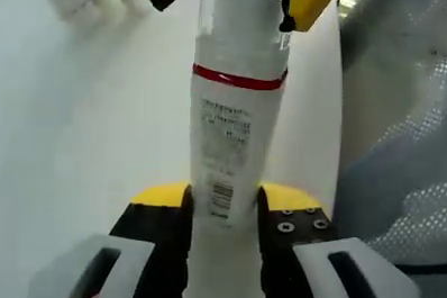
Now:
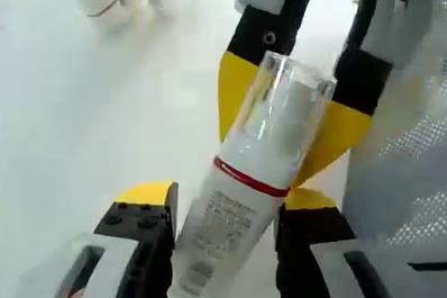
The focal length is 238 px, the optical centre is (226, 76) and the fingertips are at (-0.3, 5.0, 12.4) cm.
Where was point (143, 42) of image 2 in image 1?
[116, 39]
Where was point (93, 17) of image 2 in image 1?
[67, 18]
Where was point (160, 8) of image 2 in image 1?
[131, 4]
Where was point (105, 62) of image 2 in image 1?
[79, 63]
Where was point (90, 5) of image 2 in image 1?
[60, 4]
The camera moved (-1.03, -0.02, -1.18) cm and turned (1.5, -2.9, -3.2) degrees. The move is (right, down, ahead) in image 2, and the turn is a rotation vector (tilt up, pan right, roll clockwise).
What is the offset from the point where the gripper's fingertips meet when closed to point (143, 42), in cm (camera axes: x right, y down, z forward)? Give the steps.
Match in image 1: (116, 39)
Lens distortion: too large to triangulate
Estimated depth ≈ 23.5 cm
Right of the camera ≈ -8.7 cm
Down from the camera ≈ -3.5 cm
From the fingertips = (right, down, depth) - fingertips = (-8.7, -3.5, 23.5) - (-0.3, 5.0, 12.4) = (-8.4, -8.5, 11.1) cm
Between the fingers? no
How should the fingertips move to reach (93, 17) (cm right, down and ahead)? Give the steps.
Match in image 1: (67, 18)
Lens distortion: too large to triangulate
Estimated depth ≈ 22.0 cm
Right of the camera ≈ -14.2 cm
Down from the camera ≈ -6.3 cm
From the fingertips = (right, down, depth) - fingertips = (-14.2, -6.3, 22.0) - (-0.3, 5.0, 12.4) = (-13.9, -11.3, 9.6) cm
Between the fingers? no
